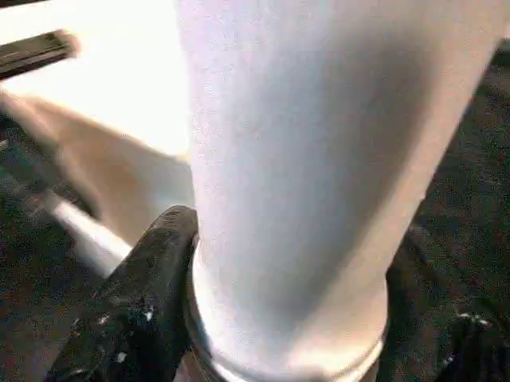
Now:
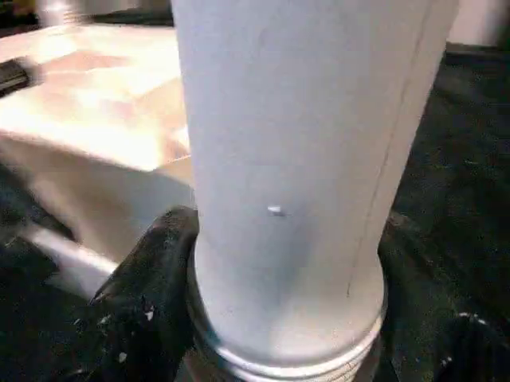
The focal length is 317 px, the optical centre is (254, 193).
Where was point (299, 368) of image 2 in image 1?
out of view
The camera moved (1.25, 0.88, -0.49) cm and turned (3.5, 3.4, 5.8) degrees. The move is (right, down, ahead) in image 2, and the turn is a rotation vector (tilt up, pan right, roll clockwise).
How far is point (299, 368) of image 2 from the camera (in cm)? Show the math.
In image 1: out of view, so can't triangulate
Estimated depth ≈ 7.0 cm
